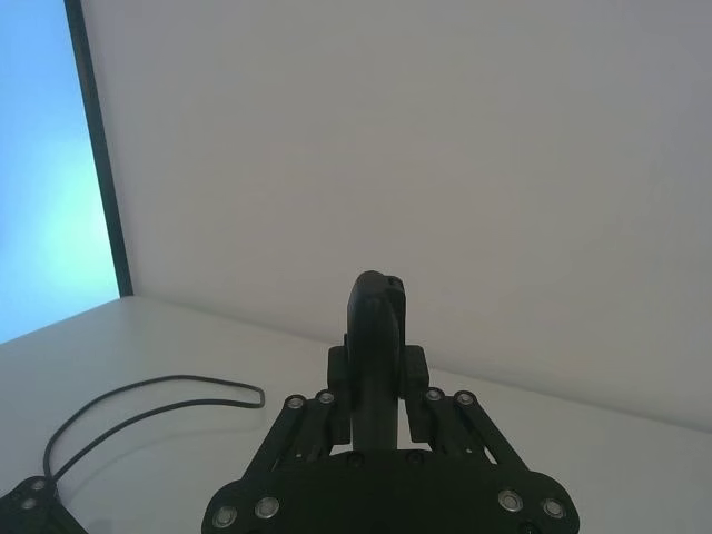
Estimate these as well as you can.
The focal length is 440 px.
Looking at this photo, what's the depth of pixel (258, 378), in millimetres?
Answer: 520
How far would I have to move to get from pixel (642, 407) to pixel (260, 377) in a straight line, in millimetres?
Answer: 427
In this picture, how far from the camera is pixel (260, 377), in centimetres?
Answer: 52.3
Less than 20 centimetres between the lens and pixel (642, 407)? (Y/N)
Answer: N
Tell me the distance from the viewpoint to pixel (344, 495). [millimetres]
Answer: 104
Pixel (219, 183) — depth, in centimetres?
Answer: 61.6
